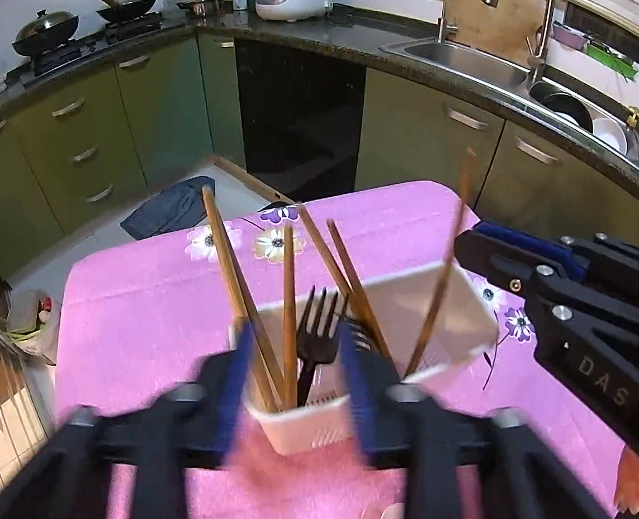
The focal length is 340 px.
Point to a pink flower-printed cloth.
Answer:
(164,292)

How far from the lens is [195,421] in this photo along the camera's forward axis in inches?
2.81

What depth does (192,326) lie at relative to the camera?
34.6 centimetres

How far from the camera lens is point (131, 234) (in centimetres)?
141.1

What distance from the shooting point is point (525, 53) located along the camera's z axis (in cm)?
86.6

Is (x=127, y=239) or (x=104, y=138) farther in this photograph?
(x=127, y=239)

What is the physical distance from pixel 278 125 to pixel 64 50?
1.037 meters

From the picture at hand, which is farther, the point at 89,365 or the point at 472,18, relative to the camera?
the point at 472,18

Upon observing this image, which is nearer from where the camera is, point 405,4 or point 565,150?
point 565,150

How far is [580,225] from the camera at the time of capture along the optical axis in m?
0.651

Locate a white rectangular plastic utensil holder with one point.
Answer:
[459,320]

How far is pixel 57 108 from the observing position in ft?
3.047

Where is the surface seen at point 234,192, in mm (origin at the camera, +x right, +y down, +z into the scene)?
(-421, -333, 1655)

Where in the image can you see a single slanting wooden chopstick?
(442, 286)

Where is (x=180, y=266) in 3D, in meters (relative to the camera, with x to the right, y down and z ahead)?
(-0.169, 0.009, 0.399)

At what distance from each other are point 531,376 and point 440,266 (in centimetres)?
23.1

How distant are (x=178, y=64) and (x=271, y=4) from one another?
505 millimetres

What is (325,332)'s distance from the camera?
0.635ft

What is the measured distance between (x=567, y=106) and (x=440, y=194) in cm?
67.5

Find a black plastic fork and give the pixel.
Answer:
[316,325]

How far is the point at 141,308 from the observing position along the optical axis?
1.163 feet
